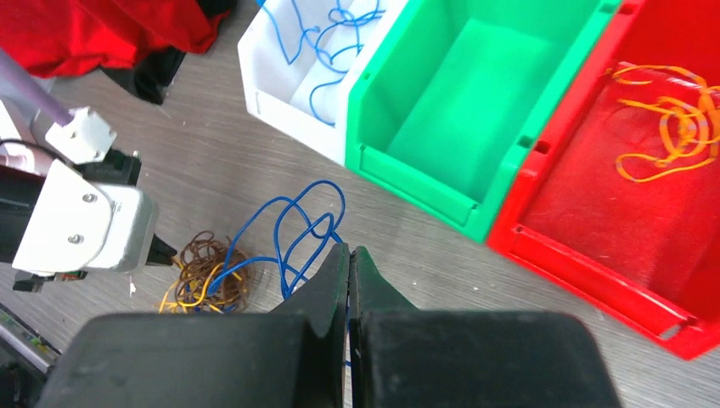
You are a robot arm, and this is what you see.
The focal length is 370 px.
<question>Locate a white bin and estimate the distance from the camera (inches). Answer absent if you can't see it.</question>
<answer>column 280, row 110, 12.5 inches</answer>
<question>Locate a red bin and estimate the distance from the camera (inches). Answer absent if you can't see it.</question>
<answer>column 595, row 246, 9.5 inches</answer>
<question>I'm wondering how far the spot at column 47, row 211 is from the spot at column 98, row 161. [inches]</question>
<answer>Approx. 1.3 inches</answer>
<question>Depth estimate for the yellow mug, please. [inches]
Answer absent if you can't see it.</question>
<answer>absent</answer>
